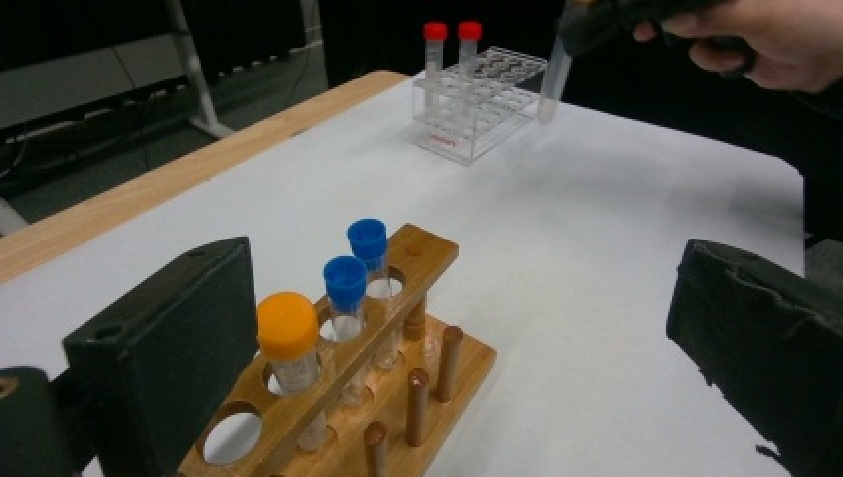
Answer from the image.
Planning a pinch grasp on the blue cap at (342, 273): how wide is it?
15 mm.
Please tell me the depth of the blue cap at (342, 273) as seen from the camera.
166 mm.
